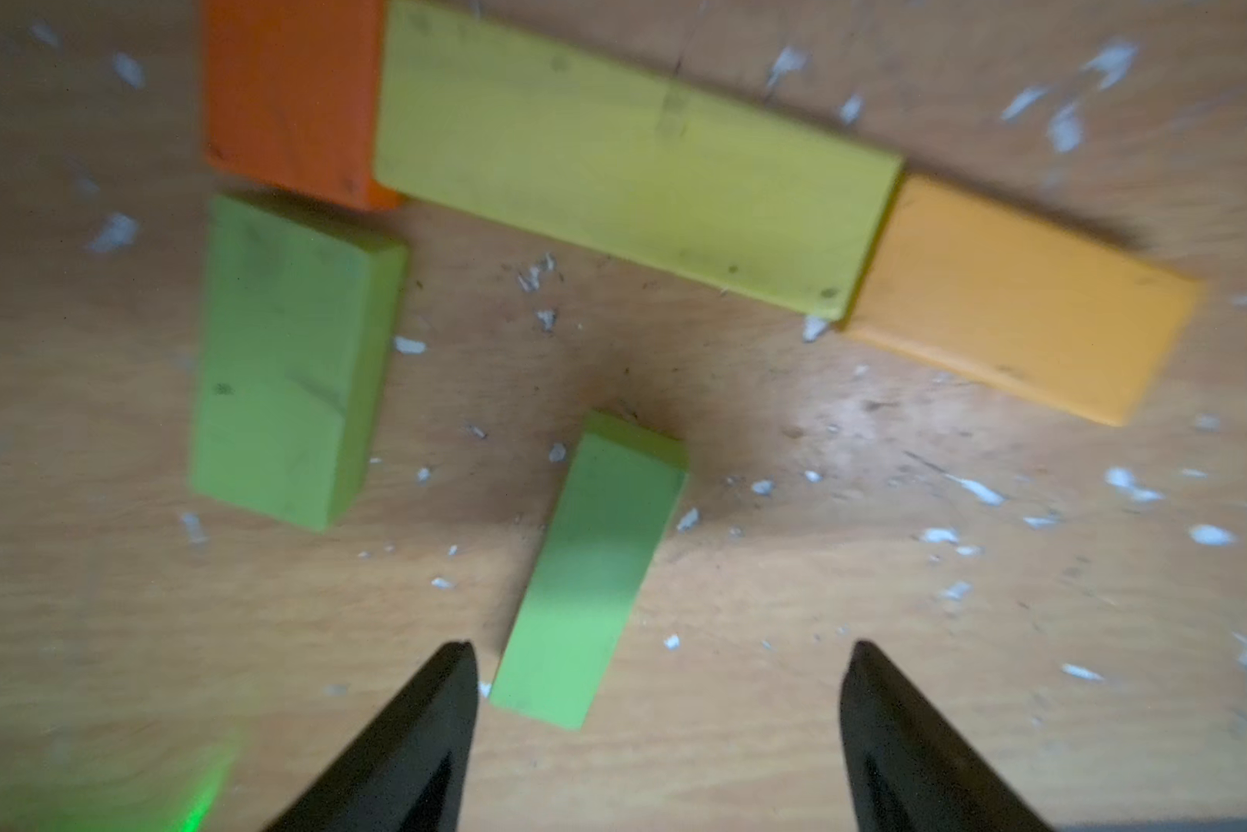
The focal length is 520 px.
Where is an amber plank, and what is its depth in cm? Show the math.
Pixel: (1025, 299)
Endpoints: (874, 251), (1166, 359)
Span in pixels = √((1166 − 874)² + (359 − 251)²) = 311 px
Real span ≈ 5.9 cm
Depth = focal length × real span / span in pixels = 520 × 5.9 / 311 = 9.9 cm
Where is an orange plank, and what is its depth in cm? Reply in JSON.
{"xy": [289, 51], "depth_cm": 8.4}
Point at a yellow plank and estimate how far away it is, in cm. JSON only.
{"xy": [625, 157], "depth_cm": 8.9}
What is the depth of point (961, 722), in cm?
14.6
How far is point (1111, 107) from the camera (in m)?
0.10
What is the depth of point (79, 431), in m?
0.12
